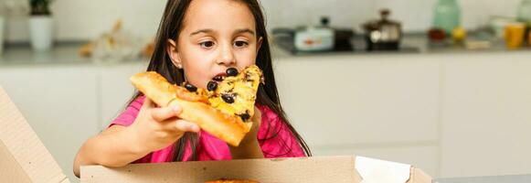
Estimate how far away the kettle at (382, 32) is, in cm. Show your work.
Edges: (382, 9), (382, 50)
Physical size ≈ 14.3 cm
Size in pixels = 50 − 9 = 41 px
Focal length ≈ 850 px
Depth = focal length × physical size / size in pixels = 850 × 14.3 / 41 = 296.5 cm
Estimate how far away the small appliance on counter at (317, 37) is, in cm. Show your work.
Edges: (272, 37), (354, 32)
Physical size ≈ 28.1 cm
Size in pixels = √((354 − 272)² + (37 − 32)²) = 82 px
Depth = focal length × physical size / size in pixels = 850 × 28.1 / 82 = 291.3 cm
